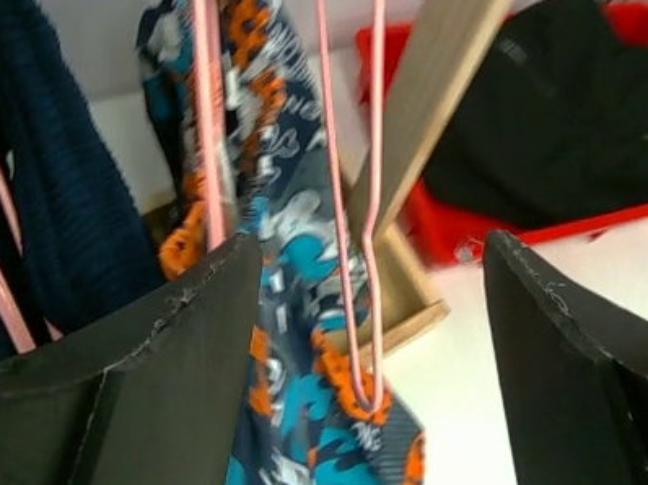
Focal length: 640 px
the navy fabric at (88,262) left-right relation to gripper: left
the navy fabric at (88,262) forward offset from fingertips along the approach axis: 0.044 meters
